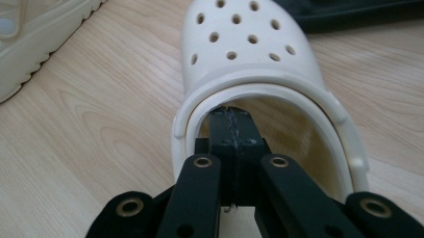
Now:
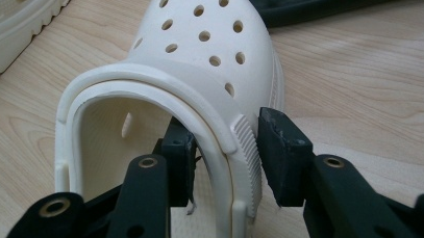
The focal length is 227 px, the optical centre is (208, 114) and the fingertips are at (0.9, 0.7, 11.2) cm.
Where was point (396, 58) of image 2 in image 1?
[420, 74]
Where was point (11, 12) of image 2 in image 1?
out of view
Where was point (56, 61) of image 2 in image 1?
[102, 45]
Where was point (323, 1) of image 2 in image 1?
[357, 13]
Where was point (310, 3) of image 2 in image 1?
[344, 14]
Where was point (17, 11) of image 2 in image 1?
out of view
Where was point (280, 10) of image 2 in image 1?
[314, 19]
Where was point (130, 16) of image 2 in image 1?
[171, 9]
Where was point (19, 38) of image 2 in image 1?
[72, 21]
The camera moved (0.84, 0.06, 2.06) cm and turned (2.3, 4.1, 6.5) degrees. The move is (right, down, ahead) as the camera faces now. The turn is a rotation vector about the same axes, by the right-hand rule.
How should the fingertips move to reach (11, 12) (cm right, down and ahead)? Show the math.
Same point in image 1: out of view, so can't triangulate
Depth by eye ≈ 22.7 cm
Right of the camera = (x - centre x) * depth / focal length = (11 - 208) * 22.7 / 227 = -19.7 cm
Down from the camera = (y - centre y) * depth / focal length = (12 - 114) * 22.7 / 227 = -10.2 cm
From the fingertips = (right, down, depth) - fingertips = (-19.7, -10.2, 22.7) - (0.9, 0.7, 11.2) = (-20.6, -10.9, 11.5) cm
Between the fingers? no
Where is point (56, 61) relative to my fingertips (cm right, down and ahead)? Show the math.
Same point in image 1: (102, 45)
Lens distortion: small
With the camera's turn undone = (102, 45) rotated by (-2.3, -4.1, -6.5) degrees = (76, 66)
Disparity in x = 76 - 56 = 20 px
Pixels from centre = 76 - 208 = -132 px
Depth = (focal length * move right - pixels from centre * move ahead) / disparity = (227 * 0.84 - (-132) * 2.06) / 20 = (190.68 - (-271.92)) / 20 = 462.6 / 20 = 23.1 cm
Right of the camera = (x - centre x) * depth / focal length = (56 - 208) * 23.1 / 227 = -15.5 cm
Down from the camera = (y - centre y) * depth / focal length = (61 - 114) * 23.1 / 227 = -5.4 cm
From the fingertips = (right, down, depth) - fingertips = (-15.5, -5.4, 23.1) - (0.9, 0.7, 11.2) = (-16.4, -6.1, 11.9) cm
Between the fingers? no
